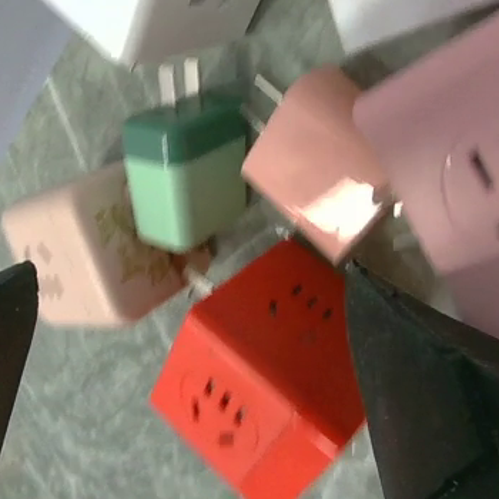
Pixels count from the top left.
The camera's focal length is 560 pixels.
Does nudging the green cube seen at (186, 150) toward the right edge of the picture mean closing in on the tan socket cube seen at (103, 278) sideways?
no
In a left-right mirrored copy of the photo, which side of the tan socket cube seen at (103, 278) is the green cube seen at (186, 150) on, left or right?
left
